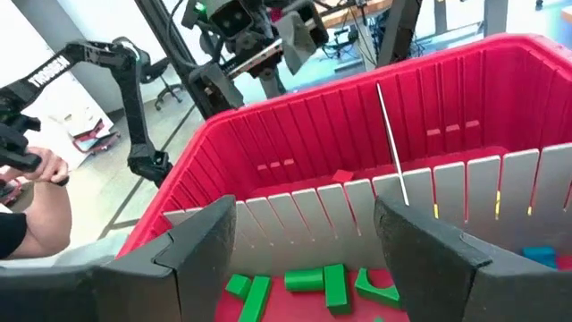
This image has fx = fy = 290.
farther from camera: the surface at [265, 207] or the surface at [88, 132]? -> The surface at [88, 132].
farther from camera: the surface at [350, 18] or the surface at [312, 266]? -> The surface at [350, 18].
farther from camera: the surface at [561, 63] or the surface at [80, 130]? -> The surface at [80, 130].
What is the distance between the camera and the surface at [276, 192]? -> Around 61.5 centimeters.
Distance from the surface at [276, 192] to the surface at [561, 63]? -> Around 47.5 centimeters.
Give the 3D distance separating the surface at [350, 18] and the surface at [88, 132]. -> Around 347.4 centimeters.
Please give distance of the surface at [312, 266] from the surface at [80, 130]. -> Around 410.7 centimeters.
